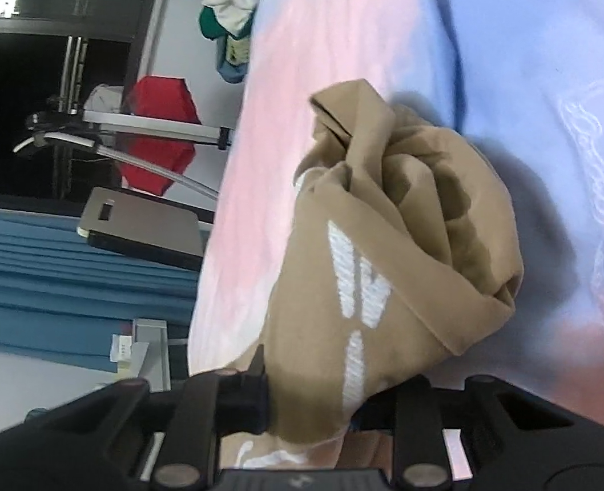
From the lens, the point at 398,381 is about 0.09 m away.
From the lens, the point at 409,99 is about 0.23 m away.
From the lens, the point at 507,90 is about 0.16 m away.
From the lens, the point at 188,236 is about 1.20 m away.
From the lens, the point at 66,15 is about 1.44 m away.
From the lens, the point at 100,355 is about 2.04 m away.
The point at 127,198 lies at roughly 1.27 m from the camera.
The segment joining the point at 127,198 and the point at 409,99 has a length of 1.21 m.
